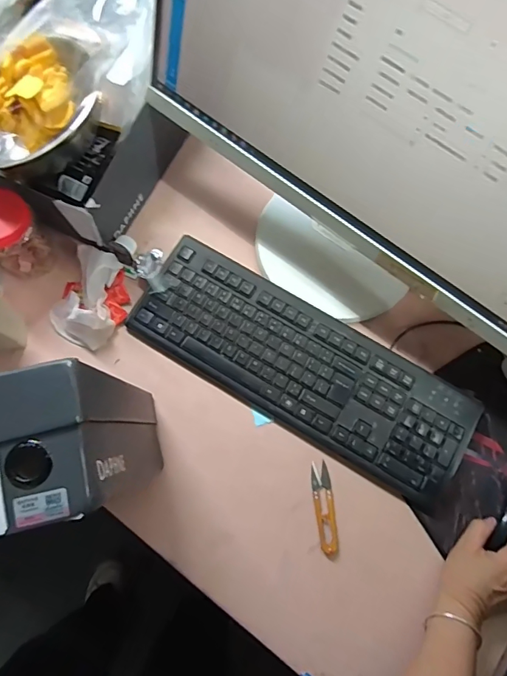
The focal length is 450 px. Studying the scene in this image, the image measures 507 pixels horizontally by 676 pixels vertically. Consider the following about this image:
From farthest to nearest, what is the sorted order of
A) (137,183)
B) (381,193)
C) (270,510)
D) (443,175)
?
(137,183), (270,510), (381,193), (443,175)

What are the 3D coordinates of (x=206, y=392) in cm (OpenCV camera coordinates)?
(-5.9, 6.8, 56.3)

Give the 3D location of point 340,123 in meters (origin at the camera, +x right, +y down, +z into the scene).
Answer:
(0.085, -0.209, 0.436)

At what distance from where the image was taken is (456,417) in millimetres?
552

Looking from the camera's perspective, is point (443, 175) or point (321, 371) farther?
point (321, 371)

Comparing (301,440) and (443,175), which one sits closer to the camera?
(443,175)

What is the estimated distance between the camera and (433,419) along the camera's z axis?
54.8cm

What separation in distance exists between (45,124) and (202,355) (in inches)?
12.25

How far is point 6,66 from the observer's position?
46.9 centimetres

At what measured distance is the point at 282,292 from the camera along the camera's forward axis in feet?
1.933

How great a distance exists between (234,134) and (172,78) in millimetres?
98

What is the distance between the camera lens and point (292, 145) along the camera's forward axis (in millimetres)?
480

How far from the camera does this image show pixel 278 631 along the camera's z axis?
497mm

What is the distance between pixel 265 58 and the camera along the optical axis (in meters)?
0.440

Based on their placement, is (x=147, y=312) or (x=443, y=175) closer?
(x=443, y=175)

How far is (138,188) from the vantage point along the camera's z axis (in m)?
0.615

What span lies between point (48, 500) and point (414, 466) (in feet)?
1.376

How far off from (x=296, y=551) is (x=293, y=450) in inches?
4.51

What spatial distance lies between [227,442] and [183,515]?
100 mm

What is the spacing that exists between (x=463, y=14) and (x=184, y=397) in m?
0.460

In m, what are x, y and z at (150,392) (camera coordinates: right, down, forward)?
(-0.129, 0.068, 0.565)

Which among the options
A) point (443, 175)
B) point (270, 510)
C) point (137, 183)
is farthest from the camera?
point (137, 183)

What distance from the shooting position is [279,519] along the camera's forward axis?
21.33 inches
